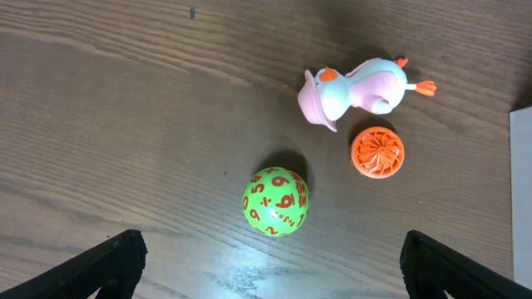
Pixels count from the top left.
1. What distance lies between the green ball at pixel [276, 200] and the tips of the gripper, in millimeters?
140 mm
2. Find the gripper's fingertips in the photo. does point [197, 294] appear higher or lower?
lower
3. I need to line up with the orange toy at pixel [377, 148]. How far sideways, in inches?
right 4.3 in
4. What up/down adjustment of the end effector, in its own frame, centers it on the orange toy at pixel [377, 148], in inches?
down 1.8 in
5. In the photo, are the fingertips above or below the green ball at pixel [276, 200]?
below
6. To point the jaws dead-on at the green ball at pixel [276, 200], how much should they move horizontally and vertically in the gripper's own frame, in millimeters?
right 8 mm, down 71 mm
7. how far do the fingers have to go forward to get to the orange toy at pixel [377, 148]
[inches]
6.8 in
